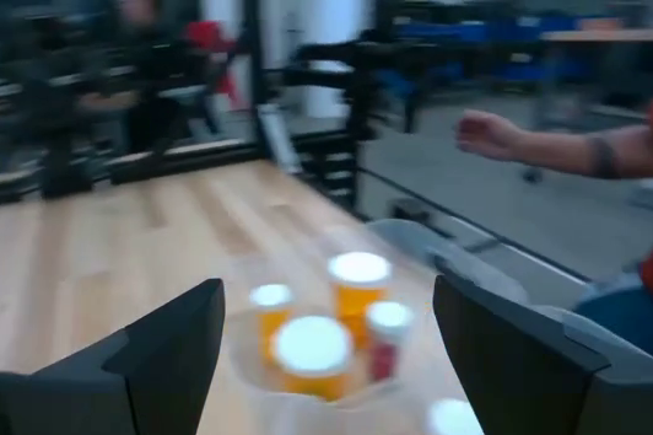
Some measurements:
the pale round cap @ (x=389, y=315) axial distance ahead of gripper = 15 cm
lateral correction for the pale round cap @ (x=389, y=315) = 6 cm to the right
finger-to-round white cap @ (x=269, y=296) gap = 19 cm
